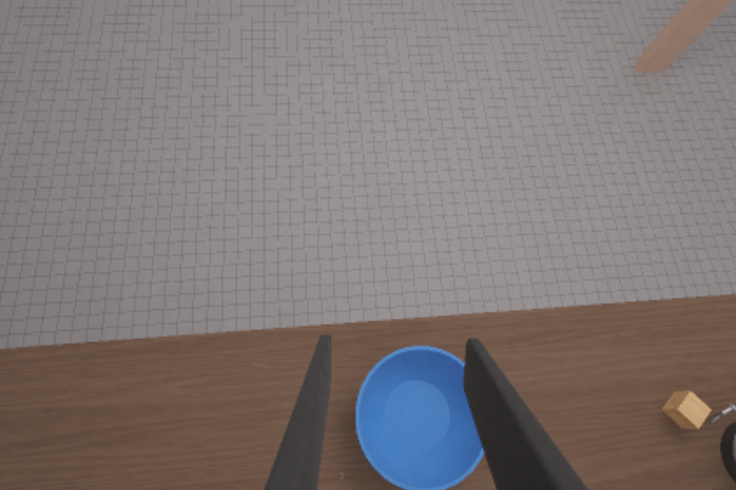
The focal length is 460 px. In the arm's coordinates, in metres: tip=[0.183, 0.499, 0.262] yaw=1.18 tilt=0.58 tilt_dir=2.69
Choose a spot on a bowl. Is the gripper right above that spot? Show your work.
Bowl: at (417, 421)
Where the gripper would land: (356, 395)
Gap right in the image ≈ 0.056 m
Gap up in the image ≈ -0.020 m
Image right, in the arm's axes = (cos(yaw), sin(yaw)) = (cos(1.18), sin(1.18)) = (0.381, 0.925)
Image up, in the arm's axes = (-sin(yaw), cos(yaw)) = (-0.925, 0.381)
Move = gap right · image right + gap up · image up = 0.056 · (0.381, 0.925) + (-0.020) · (-0.925, 0.381) = (0.040, 0.044) m
Target = tip + move = (0.183, 0.499) + (0.040, 0.044) = (0.223, 0.543) m
Length of the move = √(0.040² + 0.044²) = 0.059 m
Lined up (within 0.02 m)? 0.059 ≥ 0.02, so no
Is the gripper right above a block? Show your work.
Block: at (686, 410)
Where the gripper would land: (356, 395)
Gap right in the image ≈ 0.297 m
Gap up in the image ≈ -0.007 m
Image right, in the arm's axes = (cos(yaw), sin(yaw)) = (cos(1.18), sin(1.18)) = (0.381, 0.925)
Image up, in the arm's axes = (-sin(yaw), cos(yaw)) = (-0.925, 0.381)
Move = gap right · image right + gap up · image up = 0.297 · (0.381, 0.925) + (-0.007) · (-0.925, 0.381) = (0.120, 0.272) m
Target = tip + move = (0.183, 0.499) + (0.120, 0.272) = (0.303, 0.771) m
Length of the move = √(0.120² + 0.272²) = 0.297 m
Lined up (within 0.02 m)? 0.297 ≥ 0.02, so no
